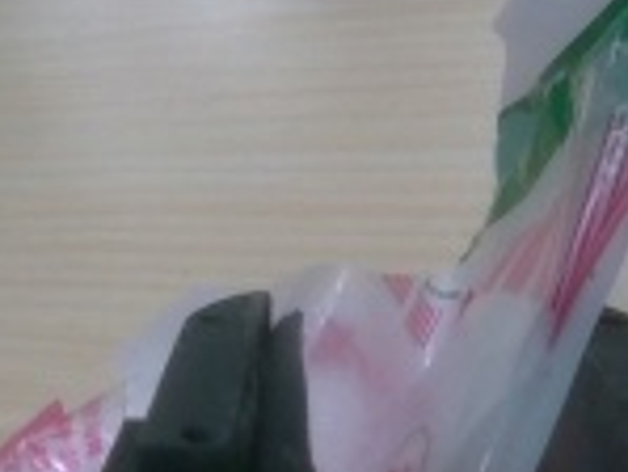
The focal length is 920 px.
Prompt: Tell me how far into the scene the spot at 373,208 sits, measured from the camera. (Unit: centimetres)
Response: ~27.7 centimetres

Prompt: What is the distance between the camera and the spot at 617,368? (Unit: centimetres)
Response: ~8.5 centimetres

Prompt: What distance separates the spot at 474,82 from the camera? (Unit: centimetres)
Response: ~31.4 centimetres

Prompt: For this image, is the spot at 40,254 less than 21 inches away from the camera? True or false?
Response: True

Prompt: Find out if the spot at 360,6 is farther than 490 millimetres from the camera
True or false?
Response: False

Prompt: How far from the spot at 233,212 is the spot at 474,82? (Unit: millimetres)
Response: ~93 millimetres

